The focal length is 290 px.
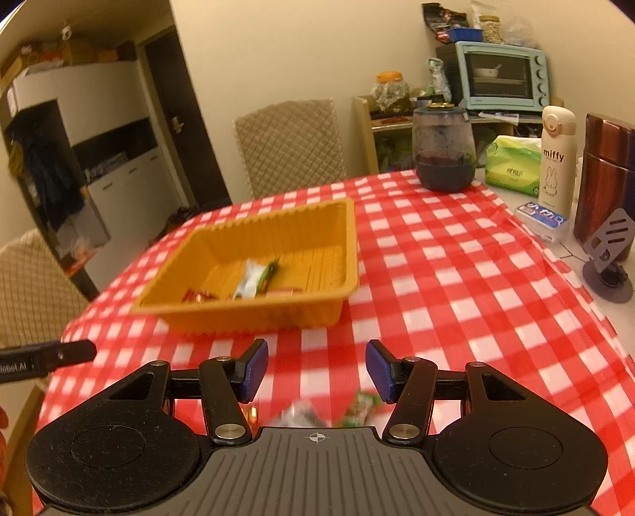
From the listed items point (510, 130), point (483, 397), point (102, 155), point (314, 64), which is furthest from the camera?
point (102, 155)

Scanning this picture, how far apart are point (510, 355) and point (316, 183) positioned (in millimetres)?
1122

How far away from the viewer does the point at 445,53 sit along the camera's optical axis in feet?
3.010

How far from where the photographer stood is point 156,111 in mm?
2514

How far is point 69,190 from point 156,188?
1.098m

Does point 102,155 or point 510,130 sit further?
point 102,155

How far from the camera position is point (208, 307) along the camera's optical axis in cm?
28.3

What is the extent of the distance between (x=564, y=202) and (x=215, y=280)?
1.945 feet

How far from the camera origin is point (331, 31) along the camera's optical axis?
102.9 centimetres

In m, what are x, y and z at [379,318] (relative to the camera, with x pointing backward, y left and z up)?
(-0.313, -0.067, -0.047)

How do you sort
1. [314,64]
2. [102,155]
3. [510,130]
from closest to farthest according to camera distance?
[510,130]
[314,64]
[102,155]

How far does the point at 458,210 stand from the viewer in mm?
455

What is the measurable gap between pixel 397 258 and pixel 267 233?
0.200 meters

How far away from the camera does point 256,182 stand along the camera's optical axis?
122.6cm

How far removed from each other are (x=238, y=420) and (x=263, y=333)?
0.277 m

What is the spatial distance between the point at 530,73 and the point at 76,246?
307.0cm

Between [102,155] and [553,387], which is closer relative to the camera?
[553,387]

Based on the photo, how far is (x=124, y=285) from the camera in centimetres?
51.8

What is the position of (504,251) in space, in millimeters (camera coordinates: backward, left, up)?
(-342, -252, 32)

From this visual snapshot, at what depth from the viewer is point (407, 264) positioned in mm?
373

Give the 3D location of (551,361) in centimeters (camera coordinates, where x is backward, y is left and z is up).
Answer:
(-20.6, -22.1, -8.2)

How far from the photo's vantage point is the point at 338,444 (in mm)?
54

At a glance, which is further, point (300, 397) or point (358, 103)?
point (358, 103)
